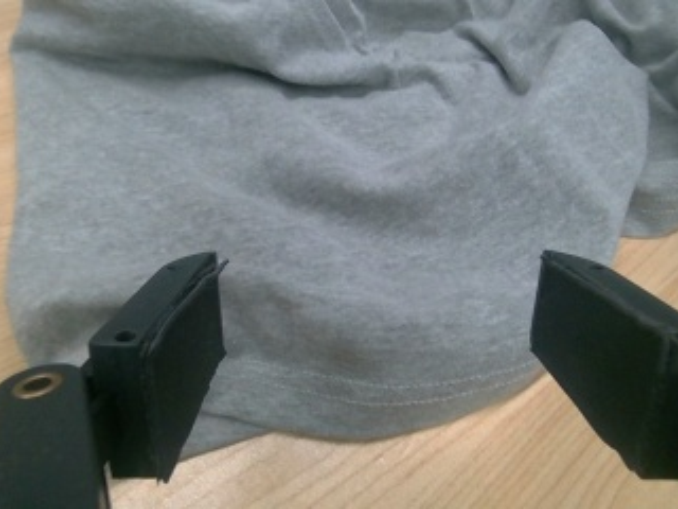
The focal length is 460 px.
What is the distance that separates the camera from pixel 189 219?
0.594 ft

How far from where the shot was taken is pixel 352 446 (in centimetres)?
15.1

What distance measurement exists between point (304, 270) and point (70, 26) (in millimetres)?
174

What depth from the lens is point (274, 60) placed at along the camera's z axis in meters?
0.216

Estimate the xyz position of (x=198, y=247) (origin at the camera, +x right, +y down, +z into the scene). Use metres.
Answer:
(-0.054, -0.003, 0.174)

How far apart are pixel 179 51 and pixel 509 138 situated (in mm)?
157

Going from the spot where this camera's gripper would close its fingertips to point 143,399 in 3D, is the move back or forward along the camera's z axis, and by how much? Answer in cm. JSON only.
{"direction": "back", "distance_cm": 4.8}

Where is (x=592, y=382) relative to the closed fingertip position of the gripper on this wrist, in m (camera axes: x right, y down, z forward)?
(0.037, 0.015, -0.032)

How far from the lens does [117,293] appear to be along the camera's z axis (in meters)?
0.156

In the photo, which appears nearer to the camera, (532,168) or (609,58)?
(532,168)

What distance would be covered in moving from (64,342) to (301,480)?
0.300 feet

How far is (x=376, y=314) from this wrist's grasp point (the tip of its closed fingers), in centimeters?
5.1

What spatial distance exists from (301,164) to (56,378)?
0.146 m

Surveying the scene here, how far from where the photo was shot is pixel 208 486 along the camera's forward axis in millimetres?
142

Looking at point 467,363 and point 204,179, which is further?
point 204,179

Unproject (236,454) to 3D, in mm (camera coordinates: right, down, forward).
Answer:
(-33, 65, 147)

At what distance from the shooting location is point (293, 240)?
7.02 inches

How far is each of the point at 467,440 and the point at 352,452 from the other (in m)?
0.039

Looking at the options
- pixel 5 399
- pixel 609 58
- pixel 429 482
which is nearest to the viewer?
pixel 5 399

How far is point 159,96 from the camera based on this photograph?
0.221m

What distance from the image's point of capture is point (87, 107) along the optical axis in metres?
0.221

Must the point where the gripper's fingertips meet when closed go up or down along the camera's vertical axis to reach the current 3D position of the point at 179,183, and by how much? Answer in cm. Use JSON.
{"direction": "up", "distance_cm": 3.7}

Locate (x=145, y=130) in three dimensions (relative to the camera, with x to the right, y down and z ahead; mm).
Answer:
(-91, -58, 213)

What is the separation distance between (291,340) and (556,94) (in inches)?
5.77

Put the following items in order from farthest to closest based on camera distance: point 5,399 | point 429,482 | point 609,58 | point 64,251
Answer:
point 609,58, point 64,251, point 429,482, point 5,399

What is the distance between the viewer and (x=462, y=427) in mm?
157

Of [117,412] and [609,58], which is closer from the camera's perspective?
[117,412]
